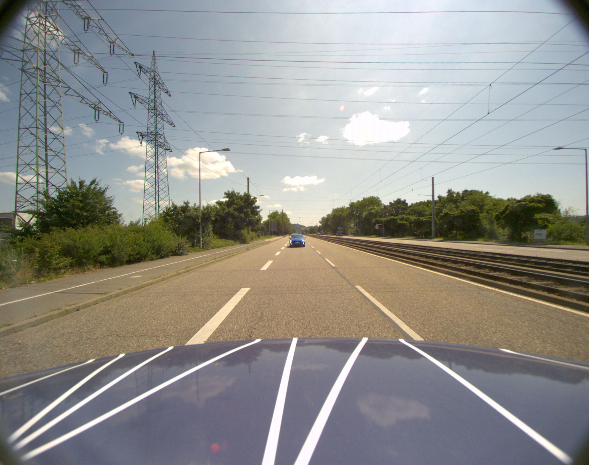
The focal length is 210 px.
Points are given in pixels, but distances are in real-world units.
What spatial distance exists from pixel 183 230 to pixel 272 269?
39.5 ft

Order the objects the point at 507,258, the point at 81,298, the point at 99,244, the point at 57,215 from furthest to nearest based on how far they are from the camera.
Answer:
the point at 57,215, the point at 507,258, the point at 99,244, the point at 81,298

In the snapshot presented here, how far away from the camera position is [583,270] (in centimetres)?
762

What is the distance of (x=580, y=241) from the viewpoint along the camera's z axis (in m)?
22.2

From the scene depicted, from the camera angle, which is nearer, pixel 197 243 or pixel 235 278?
pixel 235 278

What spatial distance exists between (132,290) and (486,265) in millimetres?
13553

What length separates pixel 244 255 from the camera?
1691cm

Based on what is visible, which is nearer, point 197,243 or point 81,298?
point 81,298

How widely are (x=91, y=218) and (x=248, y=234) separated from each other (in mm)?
19091

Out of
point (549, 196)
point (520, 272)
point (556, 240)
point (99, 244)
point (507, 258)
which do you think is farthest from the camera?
point (556, 240)

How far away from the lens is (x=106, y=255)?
9.25 m

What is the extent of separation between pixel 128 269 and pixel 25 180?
23709 mm

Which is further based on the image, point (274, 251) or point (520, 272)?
point (274, 251)

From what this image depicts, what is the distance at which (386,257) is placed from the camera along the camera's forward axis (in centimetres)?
1380

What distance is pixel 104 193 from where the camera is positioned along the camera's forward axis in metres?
18.7

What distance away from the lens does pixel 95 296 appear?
561 cm

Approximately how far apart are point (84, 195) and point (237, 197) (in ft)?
51.9

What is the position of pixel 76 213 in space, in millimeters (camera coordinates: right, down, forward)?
(-17537, -1658, 16535)

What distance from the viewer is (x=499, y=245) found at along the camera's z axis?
2216 centimetres

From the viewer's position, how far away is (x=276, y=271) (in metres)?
9.12

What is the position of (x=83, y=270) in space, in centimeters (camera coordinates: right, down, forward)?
(-818, 136, 799)

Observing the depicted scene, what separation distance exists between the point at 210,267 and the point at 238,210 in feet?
60.9

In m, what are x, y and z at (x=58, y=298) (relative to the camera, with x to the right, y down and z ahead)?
(-6.13, 1.66, 5.34)
